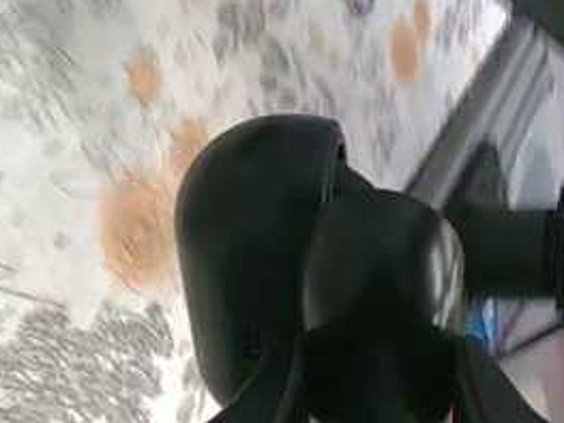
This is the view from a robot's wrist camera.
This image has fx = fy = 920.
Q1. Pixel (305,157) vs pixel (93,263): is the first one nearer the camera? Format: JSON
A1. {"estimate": true}

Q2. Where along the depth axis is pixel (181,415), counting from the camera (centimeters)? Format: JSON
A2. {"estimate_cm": 34.7}

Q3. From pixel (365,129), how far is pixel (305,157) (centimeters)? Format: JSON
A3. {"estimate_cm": 36.0}

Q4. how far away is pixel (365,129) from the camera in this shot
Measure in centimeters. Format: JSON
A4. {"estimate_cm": 49.2}

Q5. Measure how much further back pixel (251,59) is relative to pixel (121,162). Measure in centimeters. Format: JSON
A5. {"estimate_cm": 7.4}

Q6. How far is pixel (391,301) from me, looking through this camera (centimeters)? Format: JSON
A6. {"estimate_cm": 12.4}

